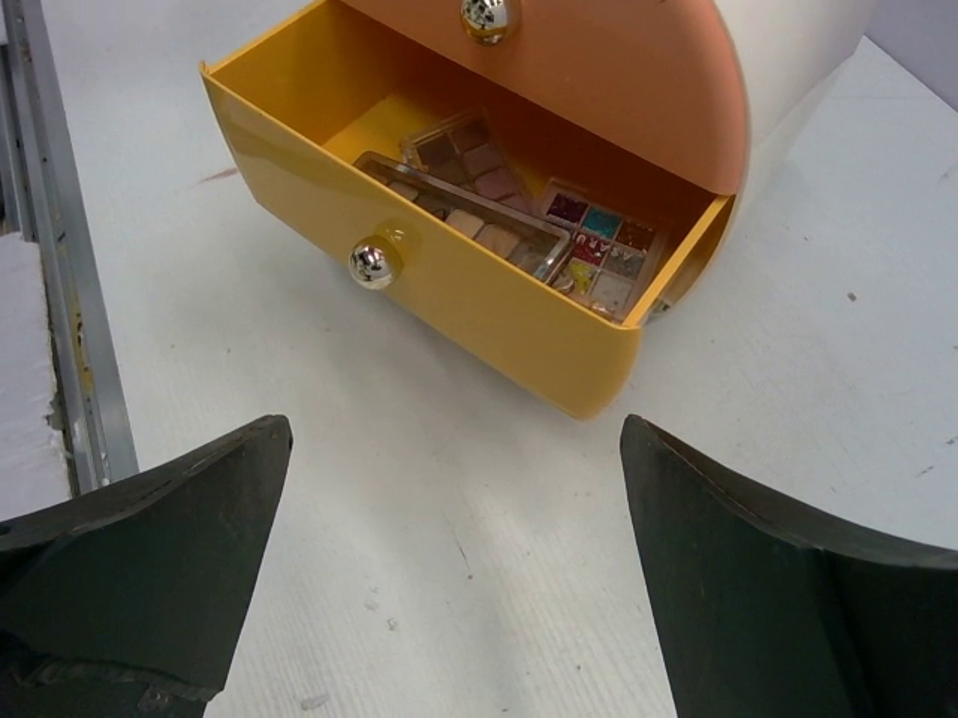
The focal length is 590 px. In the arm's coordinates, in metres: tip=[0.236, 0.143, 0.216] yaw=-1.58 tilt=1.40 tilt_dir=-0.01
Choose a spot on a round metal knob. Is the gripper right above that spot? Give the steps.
Round metal knob: at (374, 258)
Going straight down, the gripper lands at: (452, 576)
Offset right in the picture ≈ -0.036 m
Offset up in the picture ≈ 0.102 m
Picture right, in the arm's axes = (cos(yaw), sin(yaw)) = (cos(-1.58), sin(-1.58)) = (-0.009, -1.000)
Picture up, in the arm's axes = (-sin(yaw), cos(yaw)) = (1.000, -0.009)
Move = offset right × picture right + offset up × picture up = -0.036 × (-0.009, -1.000) + 0.102 × (1.000, -0.009) = (0.102, 0.035) m
New position = tip + move = (0.236, 0.143) + (0.102, 0.035) = (0.338, 0.178) m
Length of the move = √(0.102² + 0.035²) = 0.108 m
Lined up (within 0.02 m)? 0.108 ≥ 0.02, so no
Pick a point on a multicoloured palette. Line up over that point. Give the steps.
Multicoloured palette: at (617, 253)
Going straight down, the gripper lands at: (452, 576)
Offset right in the picture ≈ 0.079 m
Offset up in the picture ≈ 0.138 m
Picture right, in the arm's axes = (cos(yaw), sin(yaw)) = (cos(-1.58), sin(-1.58)) = (-0.009, -1.000)
Picture up, in the arm's axes = (-sin(yaw), cos(yaw)) = (1.000, -0.009)
Move = offset right × picture right + offset up × picture up = 0.079 × (-0.009, -1.000) + 0.138 × (1.000, -0.009) = (0.137, -0.080) m
New position = tip + move = (0.236, 0.143) + (0.137, -0.080) = (0.373, 0.063) m
Length of the move = √(0.137² + (-0.080)²) = 0.159 m
Lined up already (within 0.02 m)? 0.159 ≥ 0.02, so no
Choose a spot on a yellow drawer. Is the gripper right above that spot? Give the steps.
Yellow drawer: at (334, 86)
Going straight down, the gripper lands at: (452, 576)
Offset right in the picture ≈ -0.071 m
Offset up in the picture ≈ 0.227 m
Picture right, in the arm's axes = (cos(yaw), sin(yaw)) = (cos(-1.58), sin(-1.58)) = (-0.009, -1.000)
Picture up, in the arm's axes = (-sin(yaw), cos(yaw)) = (1.000, -0.009)
Move = offset right × picture right + offset up × picture up = -0.071 × (-0.009, -1.000) + 0.227 × (1.000, -0.009) = (0.228, 0.069) m
New position = tip + move = (0.236, 0.143) + (0.228, 0.069) = (0.464, 0.212) m
Length of the move = √(0.228² + 0.069²) = 0.238 m
Lined up (within 0.02 m)? 0.238 ≥ 0.02, so no
